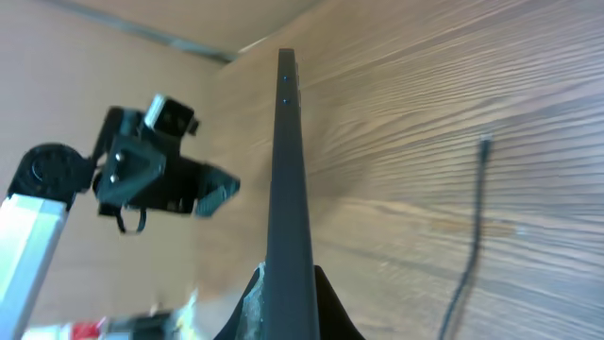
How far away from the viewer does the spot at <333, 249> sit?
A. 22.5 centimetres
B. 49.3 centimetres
B
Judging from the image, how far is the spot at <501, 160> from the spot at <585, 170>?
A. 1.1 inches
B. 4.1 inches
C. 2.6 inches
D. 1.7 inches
C
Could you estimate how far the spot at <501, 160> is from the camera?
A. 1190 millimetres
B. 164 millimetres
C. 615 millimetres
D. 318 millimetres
D
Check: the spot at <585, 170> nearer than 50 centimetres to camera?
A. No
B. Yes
B
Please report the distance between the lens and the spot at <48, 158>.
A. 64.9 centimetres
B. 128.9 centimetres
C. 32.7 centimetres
C
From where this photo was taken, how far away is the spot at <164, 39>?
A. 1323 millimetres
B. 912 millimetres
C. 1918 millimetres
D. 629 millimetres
B
